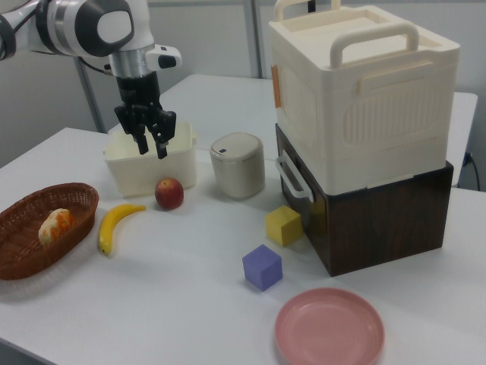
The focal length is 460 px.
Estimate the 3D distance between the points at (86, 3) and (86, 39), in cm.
5.2
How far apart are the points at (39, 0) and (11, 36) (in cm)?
7.9
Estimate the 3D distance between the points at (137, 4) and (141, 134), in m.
0.266
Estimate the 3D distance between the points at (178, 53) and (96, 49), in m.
0.168
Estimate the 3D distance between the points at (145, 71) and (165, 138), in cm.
13.4
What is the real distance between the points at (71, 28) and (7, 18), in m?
0.105
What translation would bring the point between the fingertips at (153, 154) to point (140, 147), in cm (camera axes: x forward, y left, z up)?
-0.5, 2.6, 1.4
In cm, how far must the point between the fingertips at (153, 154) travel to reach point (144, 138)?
3.9
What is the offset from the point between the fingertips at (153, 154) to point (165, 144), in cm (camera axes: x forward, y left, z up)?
-3.1, -2.9, 2.0
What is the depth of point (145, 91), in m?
0.851
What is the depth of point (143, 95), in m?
0.853
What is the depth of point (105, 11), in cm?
70.9
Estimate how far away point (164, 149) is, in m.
0.926
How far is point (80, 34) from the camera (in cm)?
70.2
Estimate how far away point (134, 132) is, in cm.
93.3
